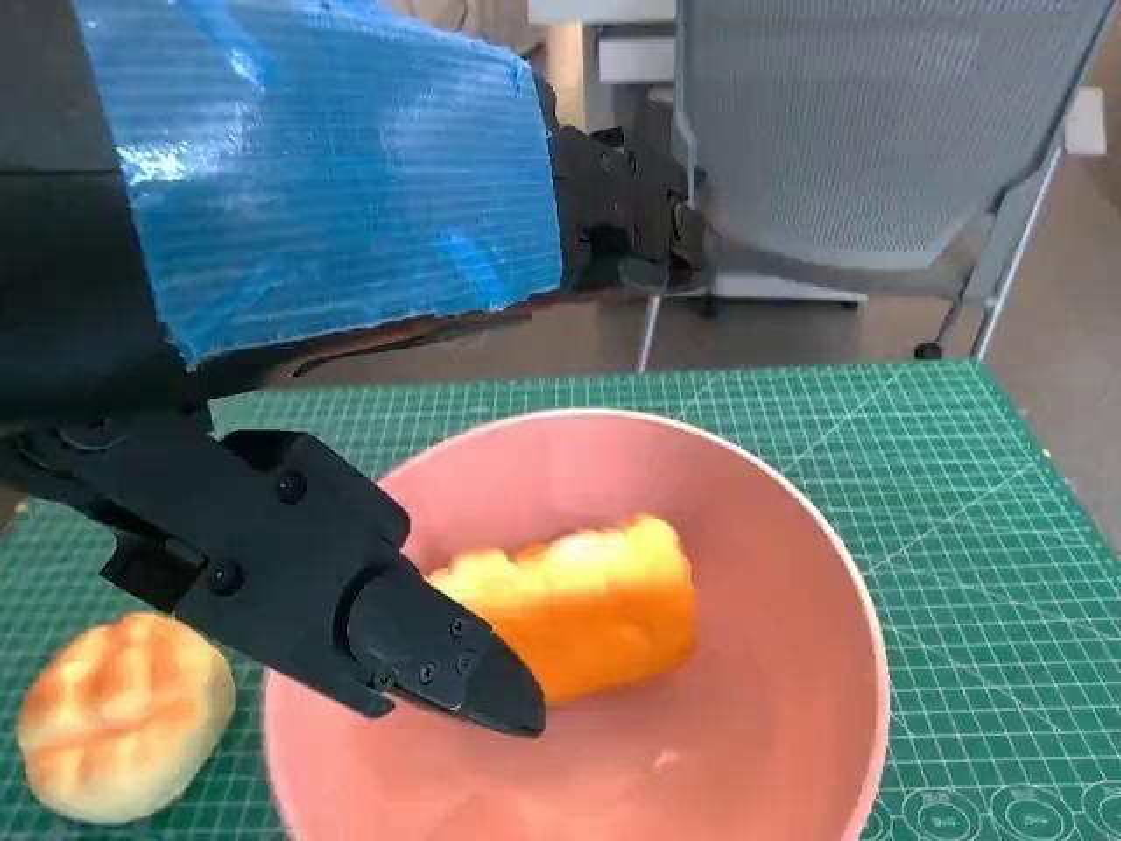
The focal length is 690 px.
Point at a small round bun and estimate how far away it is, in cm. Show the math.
Position in the image: (121, 713)
Edges: (47, 666), (196, 773)
Apparent size = √((196 − 47)² + (773 − 666)²) = 183 px
Actual size ≈ 7.6 cm
Distance = focal length × actual size ÷ apparent size = 690 × 7.6 ÷ 183 = 28.7 cm
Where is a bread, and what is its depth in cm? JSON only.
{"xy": [568, 607], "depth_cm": 24.5}
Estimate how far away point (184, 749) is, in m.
0.271
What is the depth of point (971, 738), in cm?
28.3
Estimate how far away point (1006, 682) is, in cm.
29.9
